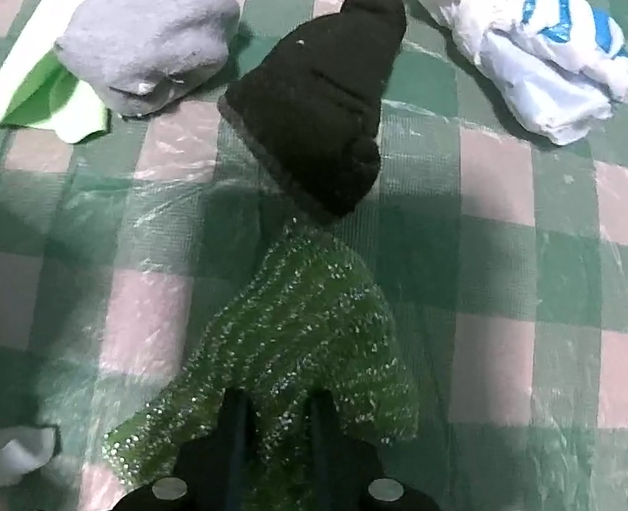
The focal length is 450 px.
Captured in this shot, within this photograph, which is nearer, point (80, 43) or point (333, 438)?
point (333, 438)

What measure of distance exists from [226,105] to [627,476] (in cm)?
19.2

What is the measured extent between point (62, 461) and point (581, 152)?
0.743 feet

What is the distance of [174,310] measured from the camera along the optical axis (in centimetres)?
14.2

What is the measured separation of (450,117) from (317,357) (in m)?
0.102

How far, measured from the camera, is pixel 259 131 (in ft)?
0.393

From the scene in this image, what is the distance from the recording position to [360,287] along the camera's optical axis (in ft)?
0.431

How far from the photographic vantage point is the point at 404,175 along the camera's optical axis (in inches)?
6.04

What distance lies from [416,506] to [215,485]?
0.126ft

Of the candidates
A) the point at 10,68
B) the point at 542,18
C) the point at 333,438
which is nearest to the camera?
the point at 333,438

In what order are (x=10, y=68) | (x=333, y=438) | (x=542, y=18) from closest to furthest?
1. (x=333, y=438)
2. (x=542, y=18)
3. (x=10, y=68)

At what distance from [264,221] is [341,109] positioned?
0.157 feet

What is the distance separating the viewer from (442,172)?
15.4cm

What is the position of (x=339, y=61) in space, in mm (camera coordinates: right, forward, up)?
(8, 125, 58)

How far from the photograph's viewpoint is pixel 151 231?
0.148 m

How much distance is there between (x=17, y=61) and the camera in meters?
0.148

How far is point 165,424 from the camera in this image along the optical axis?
11.8cm

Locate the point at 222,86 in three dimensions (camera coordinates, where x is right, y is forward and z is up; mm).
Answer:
(-34, 161, 66)

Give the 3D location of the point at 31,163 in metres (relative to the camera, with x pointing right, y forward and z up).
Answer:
(-0.110, 0.149, 0.039)

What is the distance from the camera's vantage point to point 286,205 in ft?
0.493

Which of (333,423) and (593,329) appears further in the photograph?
(593,329)

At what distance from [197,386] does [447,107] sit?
0.132 m

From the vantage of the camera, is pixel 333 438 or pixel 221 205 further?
pixel 221 205
